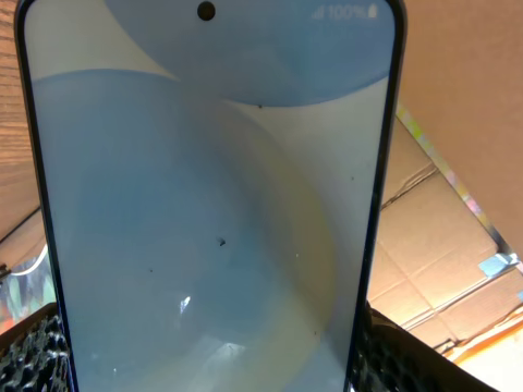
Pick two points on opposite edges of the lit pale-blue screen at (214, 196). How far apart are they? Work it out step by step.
True size ≈ 7.2 cm
Edges: (40, 196), (381, 196)
Apparent size = 381 - 40 = 341 px
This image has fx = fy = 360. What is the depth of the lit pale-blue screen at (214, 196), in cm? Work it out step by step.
Depth = focal length × true size / apparent size = 360 × 7.2 / 341 = 7.6 cm
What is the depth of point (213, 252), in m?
0.080
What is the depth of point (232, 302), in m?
0.083
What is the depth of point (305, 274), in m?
0.080
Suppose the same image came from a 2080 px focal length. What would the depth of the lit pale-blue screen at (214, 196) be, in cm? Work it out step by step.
Depth = focal length × true size / apparent size = 2080 × 7.2 / 341 = 43.9 cm
